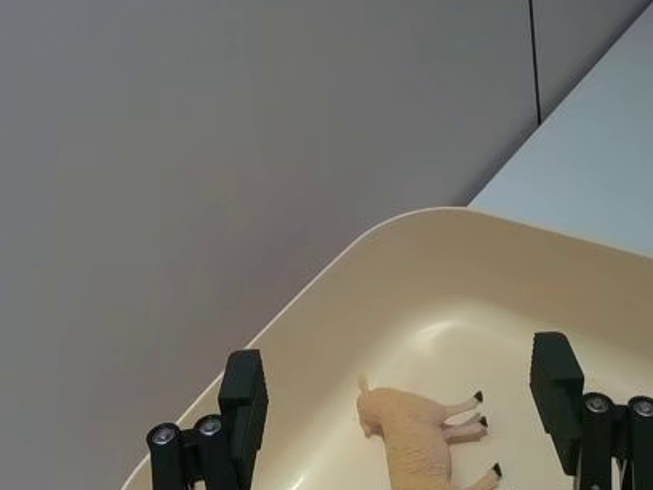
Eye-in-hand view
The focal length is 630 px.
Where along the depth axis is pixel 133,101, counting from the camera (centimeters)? approx. 24.8 centimeters
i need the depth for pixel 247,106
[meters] approx. 0.291 meters
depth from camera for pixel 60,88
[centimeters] approx. 22.6 centimeters
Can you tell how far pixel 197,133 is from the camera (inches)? approx. 10.8 inches
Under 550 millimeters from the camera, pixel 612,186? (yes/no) yes
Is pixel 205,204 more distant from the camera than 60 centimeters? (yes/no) no
